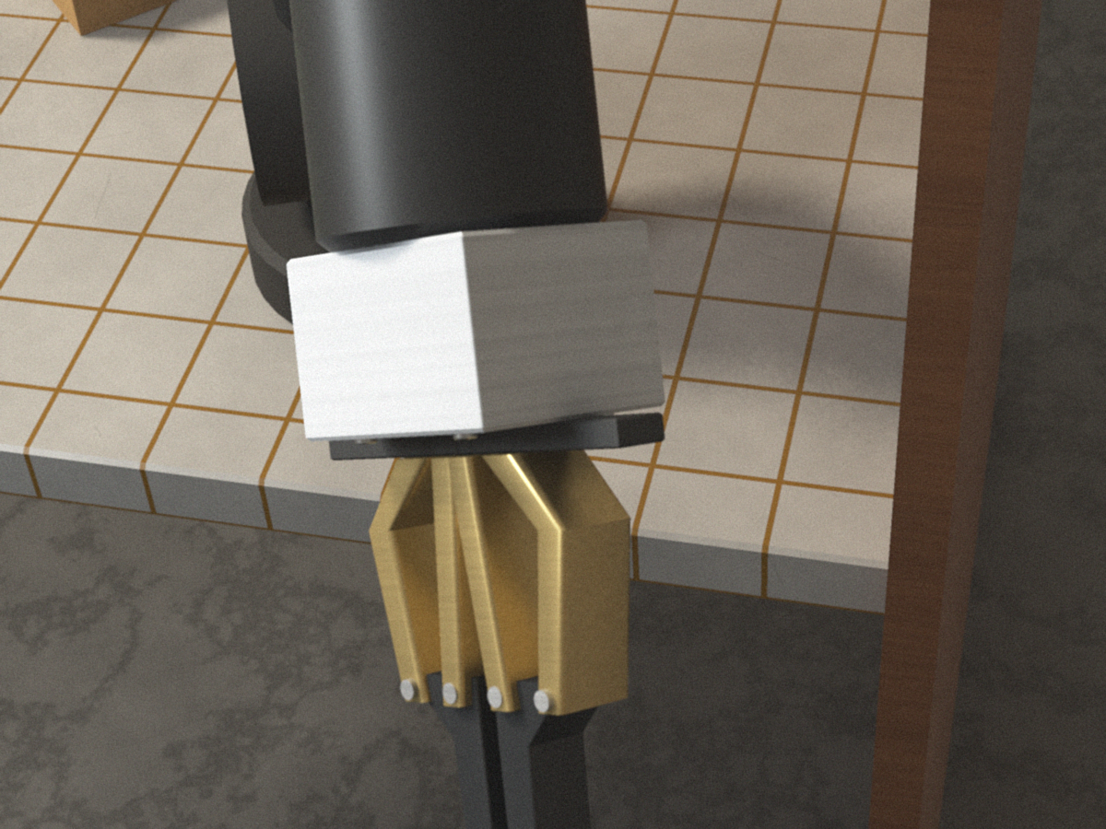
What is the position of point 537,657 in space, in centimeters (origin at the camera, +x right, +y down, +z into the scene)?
(-0.3, 5.2, 47.5)

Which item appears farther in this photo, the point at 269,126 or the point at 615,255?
the point at 269,126

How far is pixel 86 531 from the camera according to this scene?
205.5 cm

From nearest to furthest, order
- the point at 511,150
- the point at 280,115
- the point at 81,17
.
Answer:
1. the point at 511,150
2. the point at 280,115
3. the point at 81,17

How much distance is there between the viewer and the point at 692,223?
0.94m

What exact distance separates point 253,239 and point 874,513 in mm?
273

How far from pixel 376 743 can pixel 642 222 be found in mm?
1436

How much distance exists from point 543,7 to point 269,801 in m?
1.45

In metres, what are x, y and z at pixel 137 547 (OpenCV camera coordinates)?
(-0.378, 0.121, 2.037)

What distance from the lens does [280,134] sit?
2.729 ft

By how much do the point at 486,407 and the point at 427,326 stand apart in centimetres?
2.2

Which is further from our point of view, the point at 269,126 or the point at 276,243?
the point at 276,243

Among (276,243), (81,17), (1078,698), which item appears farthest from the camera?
(1078,698)

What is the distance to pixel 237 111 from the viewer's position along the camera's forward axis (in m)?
1.02

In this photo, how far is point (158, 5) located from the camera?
1078 millimetres

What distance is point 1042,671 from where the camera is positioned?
187.9cm

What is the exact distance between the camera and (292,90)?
824 mm

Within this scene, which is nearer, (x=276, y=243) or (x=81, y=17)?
(x=276, y=243)

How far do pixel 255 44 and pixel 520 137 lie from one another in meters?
0.39

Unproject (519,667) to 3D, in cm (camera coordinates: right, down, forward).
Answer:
(-0.7, 5.3, 47.2)

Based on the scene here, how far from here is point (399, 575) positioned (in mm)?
495

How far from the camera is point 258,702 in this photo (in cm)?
190.3

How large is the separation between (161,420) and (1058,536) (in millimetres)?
1264
